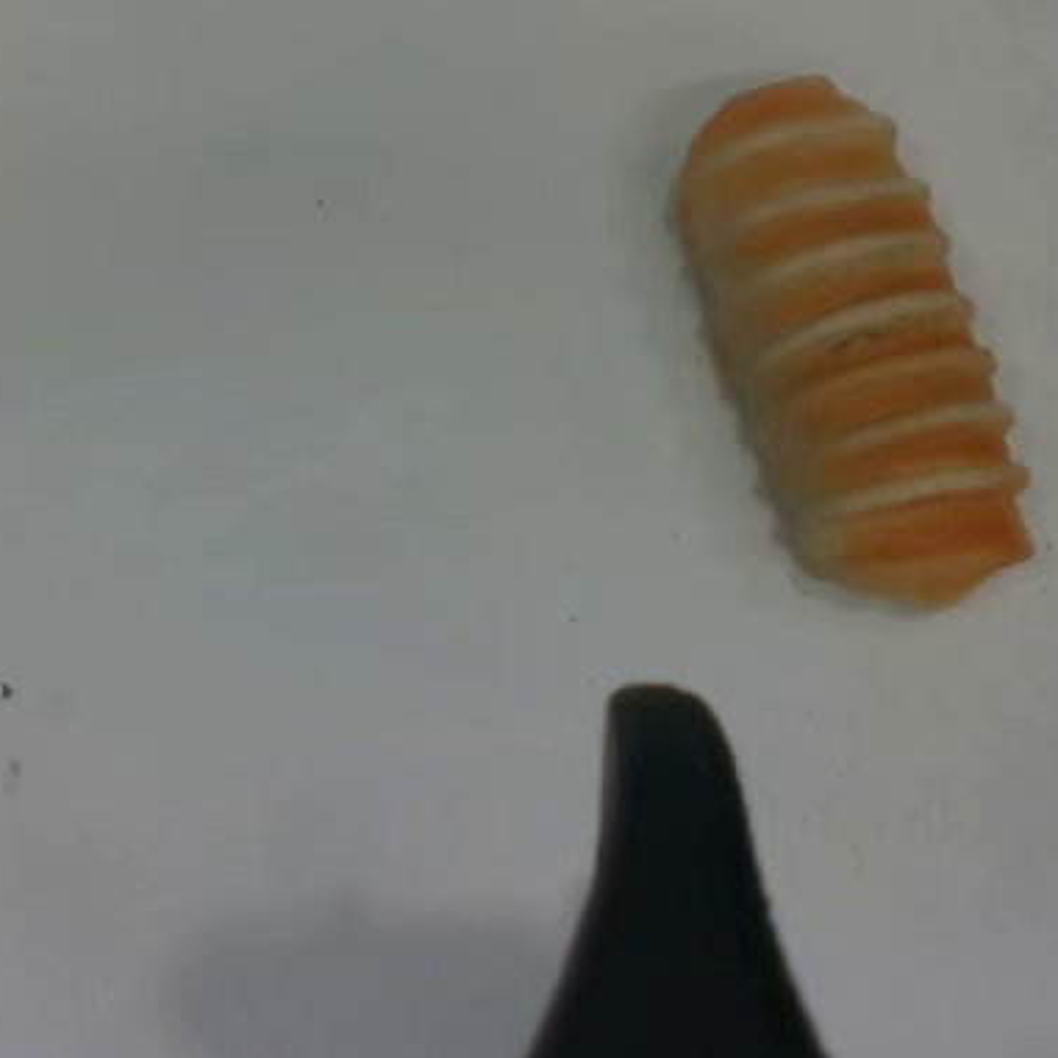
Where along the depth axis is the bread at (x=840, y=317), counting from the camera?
41.3 cm.
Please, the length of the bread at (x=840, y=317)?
13.6 cm.
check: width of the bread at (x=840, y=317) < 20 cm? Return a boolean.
True
